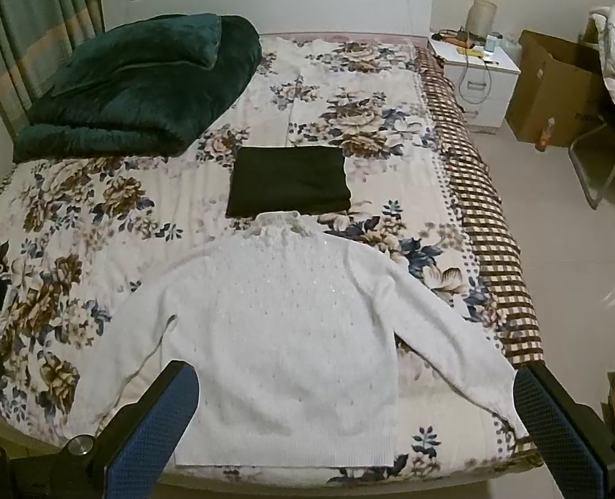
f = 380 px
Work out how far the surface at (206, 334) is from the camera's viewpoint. About 742 mm from the camera.
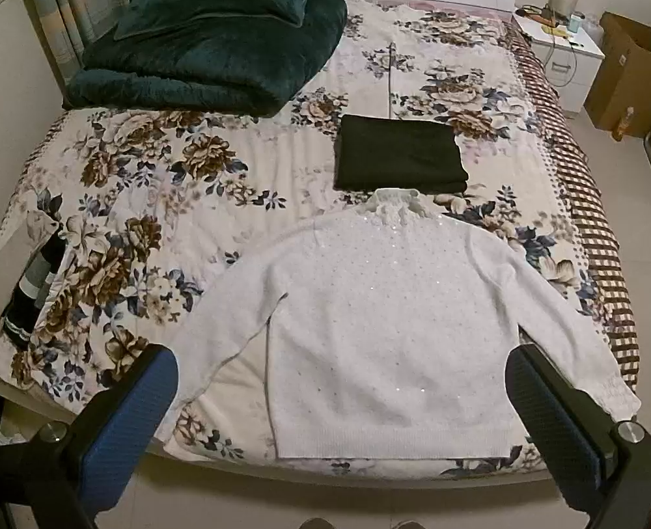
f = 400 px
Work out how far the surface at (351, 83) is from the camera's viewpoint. About 1133 mm from the camera.
